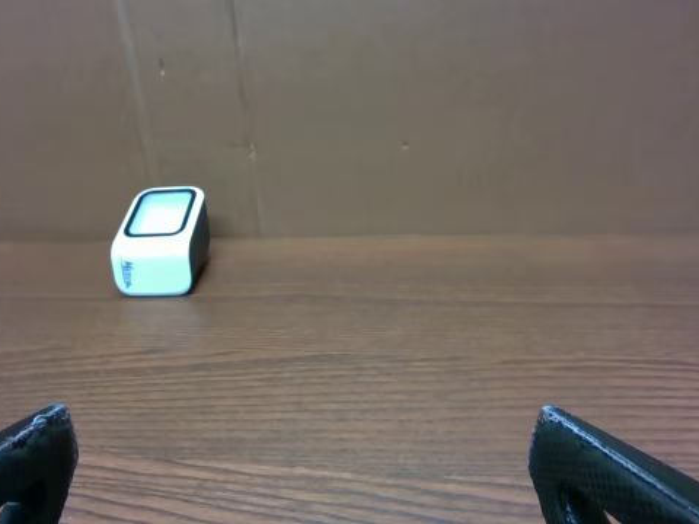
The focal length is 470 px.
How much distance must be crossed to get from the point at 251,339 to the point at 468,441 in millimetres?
207

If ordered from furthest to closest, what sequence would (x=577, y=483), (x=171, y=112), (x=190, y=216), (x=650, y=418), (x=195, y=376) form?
1. (x=171, y=112)
2. (x=190, y=216)
3. (x=195, y=376)
4. (x=650, y=418)
5. (x=577, y=483)

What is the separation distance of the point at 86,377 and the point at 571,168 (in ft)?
1.861

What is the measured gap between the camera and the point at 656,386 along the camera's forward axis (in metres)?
0.370

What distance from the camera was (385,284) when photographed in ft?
1.698

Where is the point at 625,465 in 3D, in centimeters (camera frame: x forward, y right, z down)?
(7.3, 4.0, 3.0)

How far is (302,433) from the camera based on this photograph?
0.332 m

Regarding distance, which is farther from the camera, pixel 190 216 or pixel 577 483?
pixel 190 216

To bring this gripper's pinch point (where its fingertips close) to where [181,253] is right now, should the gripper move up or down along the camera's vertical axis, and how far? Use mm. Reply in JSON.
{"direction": "up", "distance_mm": 43}

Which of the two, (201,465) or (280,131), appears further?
(280,131)

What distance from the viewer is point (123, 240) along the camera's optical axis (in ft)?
1.628

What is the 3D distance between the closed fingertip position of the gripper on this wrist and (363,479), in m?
0.228

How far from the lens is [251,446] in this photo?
321mm

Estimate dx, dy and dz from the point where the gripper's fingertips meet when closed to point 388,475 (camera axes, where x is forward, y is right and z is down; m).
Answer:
(0.206, 0.034, 0.099)

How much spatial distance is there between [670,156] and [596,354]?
0.306m

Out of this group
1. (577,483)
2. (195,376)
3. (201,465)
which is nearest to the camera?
(577,483)

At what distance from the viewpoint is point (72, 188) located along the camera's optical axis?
63.9 centimetres

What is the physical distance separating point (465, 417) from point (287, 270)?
0.916 feet

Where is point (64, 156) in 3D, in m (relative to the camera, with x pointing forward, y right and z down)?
(0.619, -0.398, -0.148)

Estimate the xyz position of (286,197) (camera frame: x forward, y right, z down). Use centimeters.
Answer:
(62.3, -8.5, -8.6)

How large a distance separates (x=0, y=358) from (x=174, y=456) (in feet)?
0.772

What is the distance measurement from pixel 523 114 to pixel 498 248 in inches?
6.16

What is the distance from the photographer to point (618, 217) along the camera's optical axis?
1.984 ft

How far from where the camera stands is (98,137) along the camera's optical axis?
604 millimetres

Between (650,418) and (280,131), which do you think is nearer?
(650,418)

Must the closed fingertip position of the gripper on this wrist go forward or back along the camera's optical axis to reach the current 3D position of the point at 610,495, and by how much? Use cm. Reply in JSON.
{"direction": "back", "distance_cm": 1.9}

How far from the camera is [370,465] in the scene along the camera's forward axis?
30.7 cm
